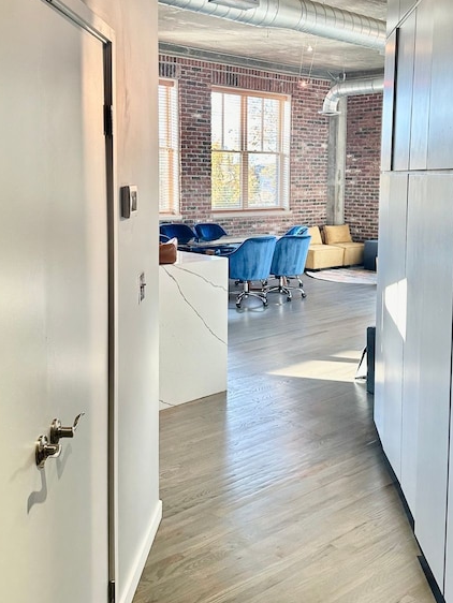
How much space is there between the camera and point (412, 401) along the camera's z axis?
2.98m

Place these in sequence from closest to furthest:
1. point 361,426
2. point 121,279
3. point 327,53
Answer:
point 121,279 → point 361,426 → point 327,53

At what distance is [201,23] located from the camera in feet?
24.9

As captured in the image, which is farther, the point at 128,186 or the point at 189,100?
the point at 189,100

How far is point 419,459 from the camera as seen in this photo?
9.34ft

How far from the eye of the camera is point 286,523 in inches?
124

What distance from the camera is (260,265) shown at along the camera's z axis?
812cm

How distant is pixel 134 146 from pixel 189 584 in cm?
182

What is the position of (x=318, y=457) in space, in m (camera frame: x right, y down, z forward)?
(0.57, 0.95, 3.83)

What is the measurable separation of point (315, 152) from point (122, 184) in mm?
9818

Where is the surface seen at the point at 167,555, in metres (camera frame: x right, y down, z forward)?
(-0.26, 1.13, 2.90)

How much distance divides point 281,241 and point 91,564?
6.78m

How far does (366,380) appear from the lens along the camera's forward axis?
16.5ft

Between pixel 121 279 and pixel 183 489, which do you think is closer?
pixel 121 279

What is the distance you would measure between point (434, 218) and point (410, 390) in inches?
36.2

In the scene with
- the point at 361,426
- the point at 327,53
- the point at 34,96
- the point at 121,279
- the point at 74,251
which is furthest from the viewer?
the point at 327,53

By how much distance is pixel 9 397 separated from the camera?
1.37 metres

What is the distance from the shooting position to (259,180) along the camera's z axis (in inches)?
423

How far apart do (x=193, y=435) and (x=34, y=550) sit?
2609mm

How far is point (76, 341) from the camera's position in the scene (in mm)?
1830

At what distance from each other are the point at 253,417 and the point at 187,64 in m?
6.71

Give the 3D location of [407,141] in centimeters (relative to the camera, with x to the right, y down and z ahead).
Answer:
(96, -85, 314)

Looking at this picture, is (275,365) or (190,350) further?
(275,365)
